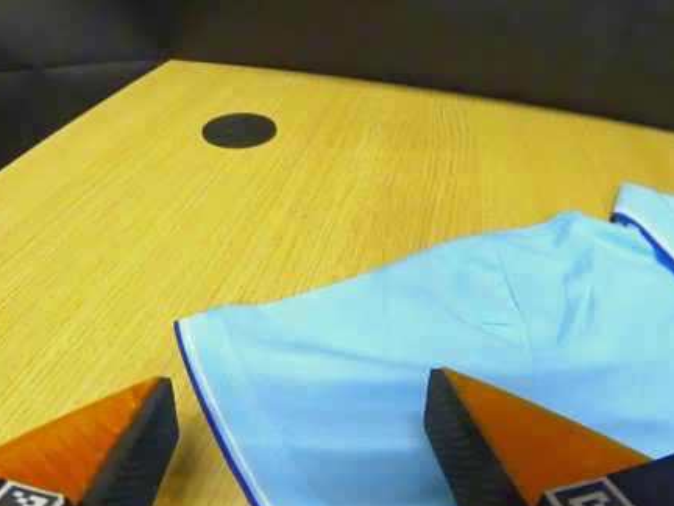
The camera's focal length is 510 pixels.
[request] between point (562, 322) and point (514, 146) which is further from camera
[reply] point (514, 146)
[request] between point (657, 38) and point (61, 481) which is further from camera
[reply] point (657, 38)
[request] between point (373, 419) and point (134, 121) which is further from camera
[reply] point (134, 121)
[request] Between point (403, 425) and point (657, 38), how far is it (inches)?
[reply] 15
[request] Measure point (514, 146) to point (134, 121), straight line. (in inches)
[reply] 11
